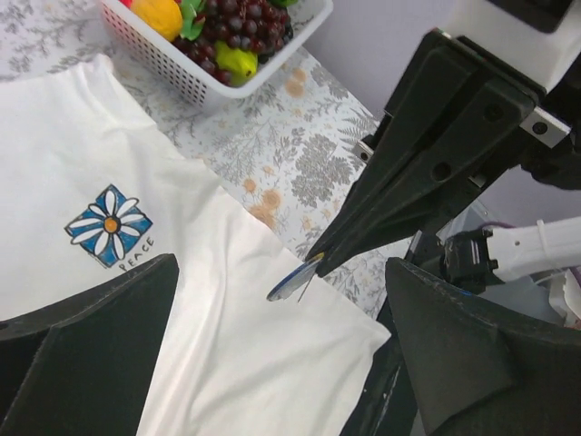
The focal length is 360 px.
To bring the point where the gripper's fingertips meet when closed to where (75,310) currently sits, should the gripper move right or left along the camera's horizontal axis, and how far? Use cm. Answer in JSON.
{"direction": "left", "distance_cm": 5.0}

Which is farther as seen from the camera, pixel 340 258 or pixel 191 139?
pixel 191 139

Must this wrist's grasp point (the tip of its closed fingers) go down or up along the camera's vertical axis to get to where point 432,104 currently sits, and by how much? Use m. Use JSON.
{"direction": "up", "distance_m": 0.074}

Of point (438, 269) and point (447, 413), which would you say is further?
point (438, 269)

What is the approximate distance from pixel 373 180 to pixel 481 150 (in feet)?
0.17

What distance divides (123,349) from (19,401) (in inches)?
1.54

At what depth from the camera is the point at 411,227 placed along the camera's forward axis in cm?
22.1

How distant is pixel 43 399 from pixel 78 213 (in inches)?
15.41

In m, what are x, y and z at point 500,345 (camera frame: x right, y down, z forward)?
(0.044, 0.025, 0.071)

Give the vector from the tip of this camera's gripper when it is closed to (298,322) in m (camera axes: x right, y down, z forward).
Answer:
(0.021, 0.118, 0.331)

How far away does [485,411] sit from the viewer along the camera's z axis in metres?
0.08

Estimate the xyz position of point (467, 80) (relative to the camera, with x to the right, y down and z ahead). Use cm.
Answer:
(8.3, -6.4, 16.0)

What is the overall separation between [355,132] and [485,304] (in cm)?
62.8

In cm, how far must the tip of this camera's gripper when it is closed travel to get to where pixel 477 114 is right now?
11.1

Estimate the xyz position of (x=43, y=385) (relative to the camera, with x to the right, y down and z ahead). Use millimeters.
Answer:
(-46, 32, 68)

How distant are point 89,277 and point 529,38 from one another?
424mm

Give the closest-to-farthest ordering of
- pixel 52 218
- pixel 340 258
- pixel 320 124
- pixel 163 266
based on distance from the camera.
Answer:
pixel 163 266 < pixel 340 258 < pixel 52 218 < pixel 320 124

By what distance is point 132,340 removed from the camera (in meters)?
0.11

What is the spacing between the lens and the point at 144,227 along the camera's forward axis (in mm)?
430

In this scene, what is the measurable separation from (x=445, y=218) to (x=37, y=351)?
0.683ft

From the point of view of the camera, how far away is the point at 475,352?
8.0cm

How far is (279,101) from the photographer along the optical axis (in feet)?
2.04

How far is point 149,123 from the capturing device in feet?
1.52

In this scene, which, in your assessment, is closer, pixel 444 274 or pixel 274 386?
pixel 274 386

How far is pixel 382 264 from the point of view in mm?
594

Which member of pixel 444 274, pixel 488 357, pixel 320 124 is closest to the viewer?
pixel 488 357

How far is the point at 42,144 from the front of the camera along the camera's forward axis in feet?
1.36
